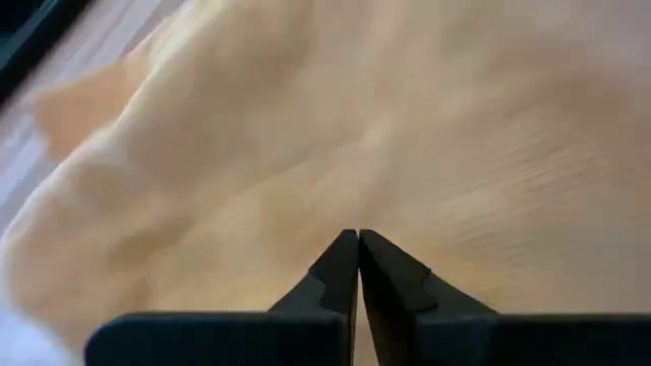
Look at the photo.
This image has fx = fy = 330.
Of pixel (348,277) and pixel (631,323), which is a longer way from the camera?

pixel (348,277)

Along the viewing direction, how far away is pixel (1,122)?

0.312 meters

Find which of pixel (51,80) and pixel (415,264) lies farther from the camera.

pixel (51,80)

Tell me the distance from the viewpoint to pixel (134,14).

0.331 meters

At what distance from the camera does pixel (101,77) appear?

0.300 meters

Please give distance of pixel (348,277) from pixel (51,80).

0.390 meters

